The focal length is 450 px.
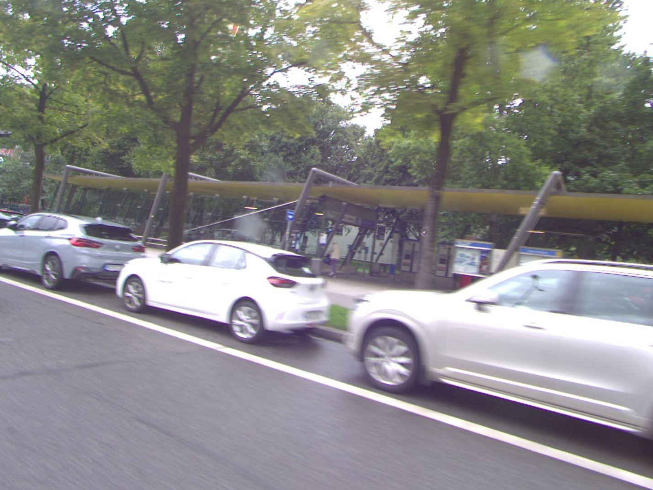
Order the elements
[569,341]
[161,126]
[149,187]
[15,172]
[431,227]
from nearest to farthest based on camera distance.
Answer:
[569,341] < [431,227] < [161,126] < [149,187] < [15,172]

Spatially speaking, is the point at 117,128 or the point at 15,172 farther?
the point at 15,172

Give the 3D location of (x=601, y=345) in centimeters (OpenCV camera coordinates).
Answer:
(255, 90, 405)

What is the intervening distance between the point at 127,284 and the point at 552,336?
691 centimetres

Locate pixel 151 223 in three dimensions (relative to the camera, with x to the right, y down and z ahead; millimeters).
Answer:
(-9180, -1096, 24098)

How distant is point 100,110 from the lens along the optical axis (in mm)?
13900

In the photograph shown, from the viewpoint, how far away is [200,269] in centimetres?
738

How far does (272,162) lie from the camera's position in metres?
34.5

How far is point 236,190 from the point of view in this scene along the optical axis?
75.7ft

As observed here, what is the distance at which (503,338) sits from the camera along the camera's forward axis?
4.49 metres

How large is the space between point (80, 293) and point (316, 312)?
515cm

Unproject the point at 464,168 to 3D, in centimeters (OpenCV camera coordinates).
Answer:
(668, -358, 2157)

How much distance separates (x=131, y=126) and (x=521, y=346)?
15.1 meters

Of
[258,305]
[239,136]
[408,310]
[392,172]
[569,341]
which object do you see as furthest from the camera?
[392,172]

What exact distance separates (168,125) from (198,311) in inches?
251

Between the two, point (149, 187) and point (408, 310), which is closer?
point (408, 310)

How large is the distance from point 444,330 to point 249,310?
3.14m

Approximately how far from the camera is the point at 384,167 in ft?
117

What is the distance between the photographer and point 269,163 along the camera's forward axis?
34.4m

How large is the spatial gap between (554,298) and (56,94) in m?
17.6

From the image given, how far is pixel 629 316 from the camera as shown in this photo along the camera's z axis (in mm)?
4038

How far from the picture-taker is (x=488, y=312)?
15.3ft

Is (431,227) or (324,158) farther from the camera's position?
(324,158)
